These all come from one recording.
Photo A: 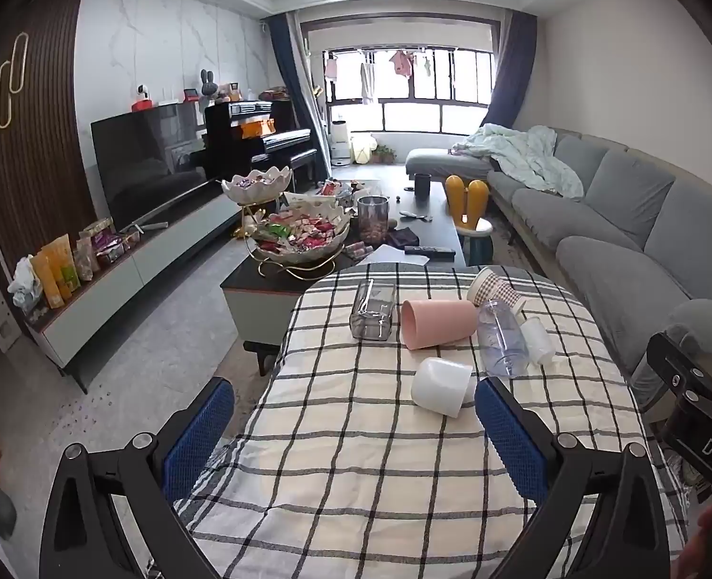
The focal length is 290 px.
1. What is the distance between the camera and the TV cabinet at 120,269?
Approximately 42.9 inches
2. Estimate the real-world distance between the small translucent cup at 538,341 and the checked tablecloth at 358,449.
Approximately 11.8 inches
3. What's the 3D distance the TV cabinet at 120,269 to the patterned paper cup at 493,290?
Approximately 60.2 inches
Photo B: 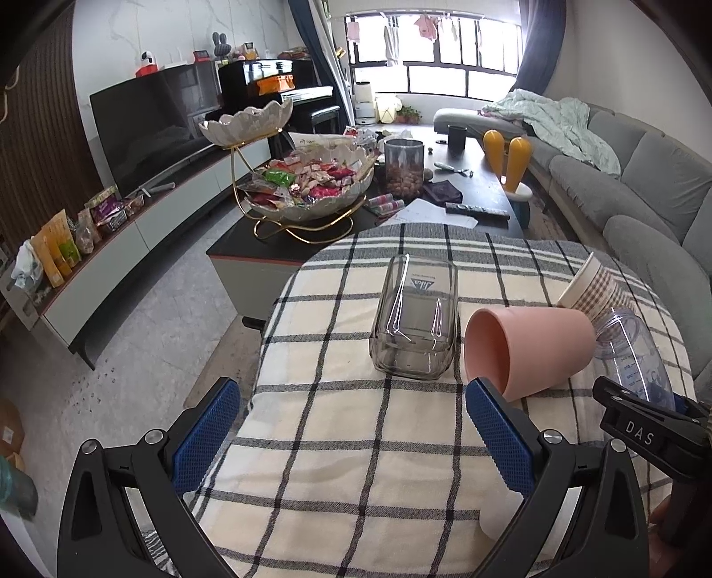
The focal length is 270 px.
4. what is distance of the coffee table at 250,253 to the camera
Approximately 20.9 inches
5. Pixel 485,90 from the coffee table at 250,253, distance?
Approximately 182.4 inches
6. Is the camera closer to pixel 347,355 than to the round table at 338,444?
No
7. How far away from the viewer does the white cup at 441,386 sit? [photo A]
Approximately 12.1 inches
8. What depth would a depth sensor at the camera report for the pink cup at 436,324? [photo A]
Approximately 15.7 inches
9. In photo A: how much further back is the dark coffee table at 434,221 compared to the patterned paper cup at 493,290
Approximately 25.6 inches
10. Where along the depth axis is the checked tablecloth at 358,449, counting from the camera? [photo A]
Approximately 11.9 inches
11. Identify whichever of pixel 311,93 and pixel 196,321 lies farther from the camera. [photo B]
Pixel 311,93
